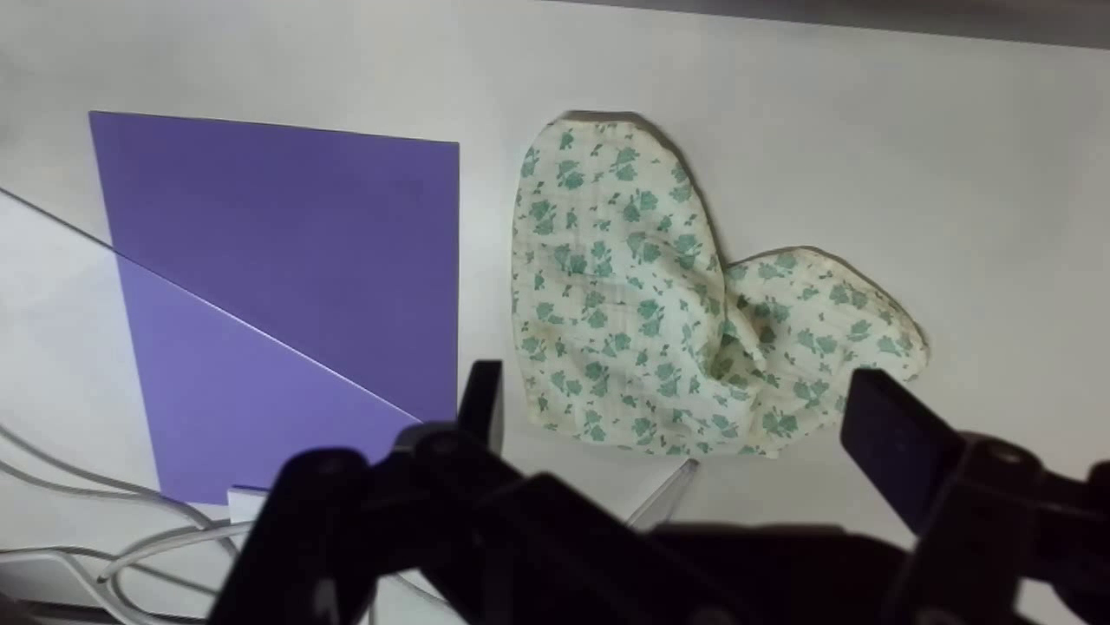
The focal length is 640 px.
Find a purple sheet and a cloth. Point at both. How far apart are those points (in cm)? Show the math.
Purple sheet: pixel (286, 226), depth ≈ 46.3 cm
Cloth: pixel (620, 286), depth ≈ 45.7 cm
Offset across the image ≈ 24.6 cm
Depth offset = 46.3 - 45.7 = 0.6 cm
Straight-line distance = sqrt(offset across the image^2 + depth offset^2) = sqrt(24.6^2 + 0.6^2) = 24.6 cm
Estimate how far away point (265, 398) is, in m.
0.517
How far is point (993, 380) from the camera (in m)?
0.485
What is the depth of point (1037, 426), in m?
0.499
